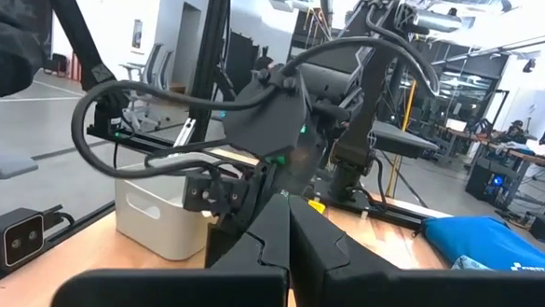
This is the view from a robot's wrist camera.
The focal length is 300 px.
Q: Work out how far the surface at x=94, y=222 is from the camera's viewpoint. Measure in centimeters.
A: 40.7 centimeters
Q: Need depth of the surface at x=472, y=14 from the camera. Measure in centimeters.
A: 431.1 centimeters
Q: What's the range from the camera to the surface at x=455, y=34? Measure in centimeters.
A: 447.5 centimeters
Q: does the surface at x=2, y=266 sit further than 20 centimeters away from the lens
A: yes
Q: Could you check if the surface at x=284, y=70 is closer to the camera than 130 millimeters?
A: no
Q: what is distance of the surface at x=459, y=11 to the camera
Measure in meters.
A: 4.367 meters
